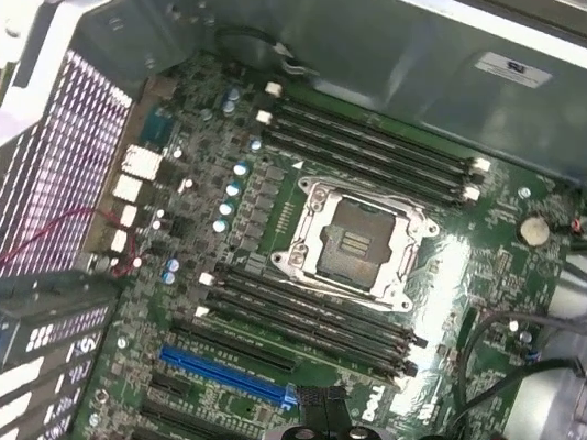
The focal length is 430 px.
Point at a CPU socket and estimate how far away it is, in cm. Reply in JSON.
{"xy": [357, 239], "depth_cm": 30.1}
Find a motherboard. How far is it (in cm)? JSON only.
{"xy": [320, 241], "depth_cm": 29.7}
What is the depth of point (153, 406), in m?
0.30
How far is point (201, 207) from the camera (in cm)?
30.5
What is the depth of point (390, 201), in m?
0.30
